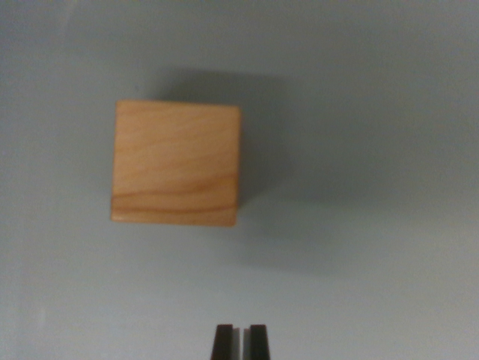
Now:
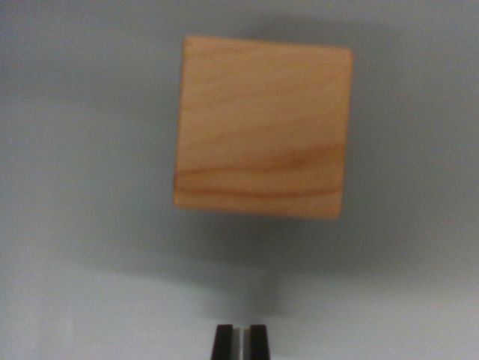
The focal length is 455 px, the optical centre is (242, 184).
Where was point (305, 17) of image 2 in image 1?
[221, 69]
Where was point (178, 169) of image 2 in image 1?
[114, 195]
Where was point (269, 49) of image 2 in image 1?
[178, 106]
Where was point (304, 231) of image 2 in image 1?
[225, 234]
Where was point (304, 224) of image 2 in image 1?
[225, 229]
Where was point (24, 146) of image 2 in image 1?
[2, 173]
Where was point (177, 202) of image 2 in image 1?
[114, 218]
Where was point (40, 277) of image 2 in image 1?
[17, 276]
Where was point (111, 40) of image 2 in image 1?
[69, 89]
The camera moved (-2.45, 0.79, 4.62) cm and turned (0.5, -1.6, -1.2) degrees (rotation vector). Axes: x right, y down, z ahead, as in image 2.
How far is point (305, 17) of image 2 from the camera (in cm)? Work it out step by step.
In image 1: (221, 69)
Lens distortion: small
Corrected for the turn = (221, 69) rotated by (-0.5, 1.6, 1.2) degrees = (236, 73)
Parallax in x = 236 - 305 = -69 px
Pixels from centre = 236 - 242 = -6 px
Depth = (focal length * move right - pixels from centre * move ahead) / parallax = (455 * (-2.45) - (-6) * 4.62) / (-69) = (-1114.75 - (-27.72)) / (-69) = -1087.03 / (-69) = 15.8 cm
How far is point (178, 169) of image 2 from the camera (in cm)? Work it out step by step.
In image 1: (114, 195)
Lens distortion: small
Corrected for the turn = (114, 195) rotated by (-0.5, 1.6, 1.2) degrees = (127, 196)
Parallax in x = 127 - 178 = -51 px
Pixels from centre = 127 - 242 = -115 px
Depth = (focal length * move right - pixels from centre * move ahead) / parallax = (455 * (-2.45) - (-115) * 4.62) / (-51) = (-1114.75 - (-531.3)) / (-51) = -583.45 / (-51) = 11.4 cm
